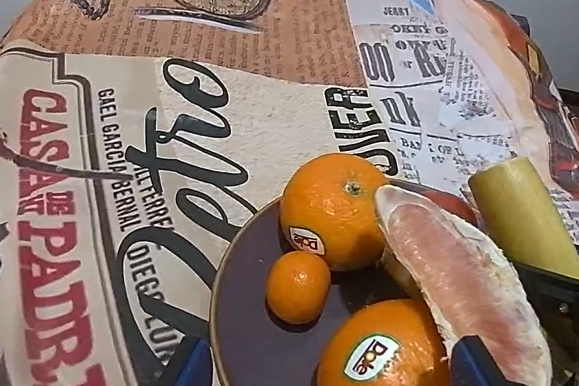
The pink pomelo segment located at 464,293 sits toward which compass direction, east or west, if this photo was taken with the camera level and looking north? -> east
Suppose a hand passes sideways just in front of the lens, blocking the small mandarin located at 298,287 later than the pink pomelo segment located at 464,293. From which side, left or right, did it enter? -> right
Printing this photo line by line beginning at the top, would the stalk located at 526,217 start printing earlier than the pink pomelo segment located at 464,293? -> yes
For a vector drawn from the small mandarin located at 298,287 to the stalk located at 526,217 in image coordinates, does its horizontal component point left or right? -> right
